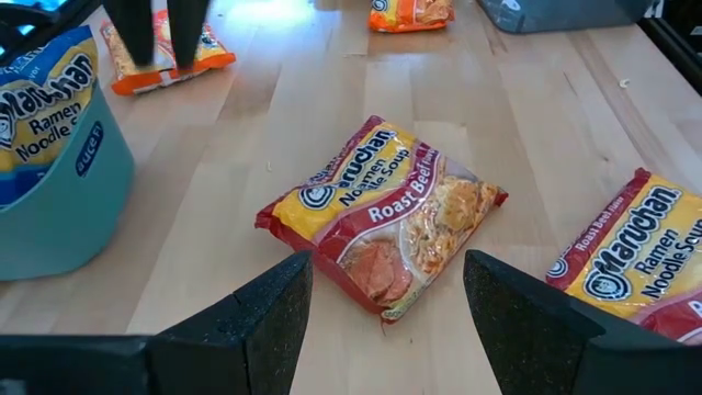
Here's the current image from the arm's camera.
Input: How far past the fingertips, in the pointing direction, is the teal tray at (59, 221), in centimetres? Roughly is fine.
Output: Approx. 11 centimeters.
Input: Determine if the teal tray at (59, 221) is positioned left of the end effector. Answer yes or no.
Output: Yes.
